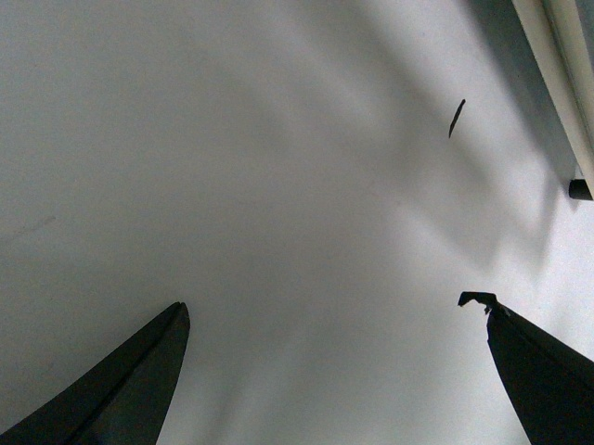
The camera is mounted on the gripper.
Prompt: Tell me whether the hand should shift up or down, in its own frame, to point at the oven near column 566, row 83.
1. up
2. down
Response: 1

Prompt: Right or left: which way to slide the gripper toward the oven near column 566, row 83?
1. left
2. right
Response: 2

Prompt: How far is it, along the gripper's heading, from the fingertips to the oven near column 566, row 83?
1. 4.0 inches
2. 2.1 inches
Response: 1

